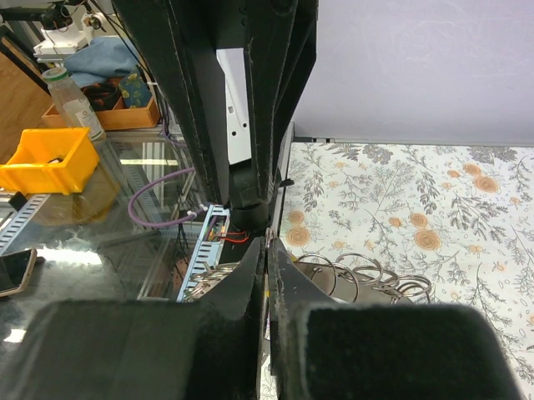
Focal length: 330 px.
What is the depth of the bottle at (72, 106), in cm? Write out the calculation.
Actual span ~ 6.5 cm
Endpoints: (60, 113), (88, 99)
Apparent span = sqrt((88 - 60)**2 + (113 - 99)**2) = 31 px
Distance from the camera = focal length * actual span / apparent span = 330 * 6.5 / 31 = 69.2 cm
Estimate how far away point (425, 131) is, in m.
0.721
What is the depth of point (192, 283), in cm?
48.6
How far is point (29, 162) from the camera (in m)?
0.688
